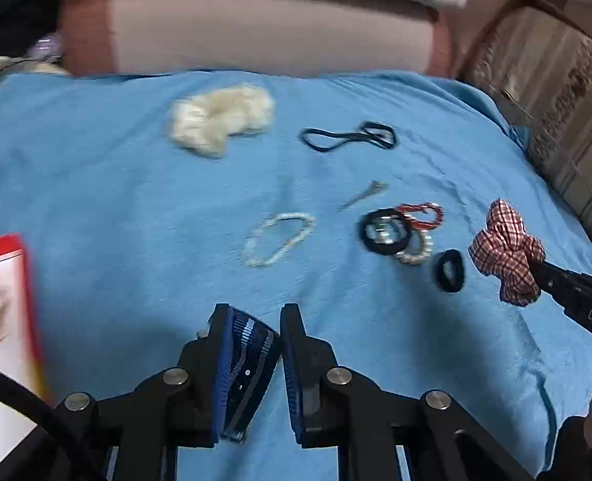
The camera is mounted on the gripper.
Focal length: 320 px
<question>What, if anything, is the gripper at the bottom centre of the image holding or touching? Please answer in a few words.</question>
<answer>A dark blue item with light stripes</answer>
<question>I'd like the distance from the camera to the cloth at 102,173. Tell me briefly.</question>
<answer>The depth is 0.290 metres.</answer>
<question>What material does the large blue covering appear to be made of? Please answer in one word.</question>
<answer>Fabric</answer>
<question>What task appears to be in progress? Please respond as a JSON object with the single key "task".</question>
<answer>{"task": "picking up small accessories from a blue surface"}</answer>
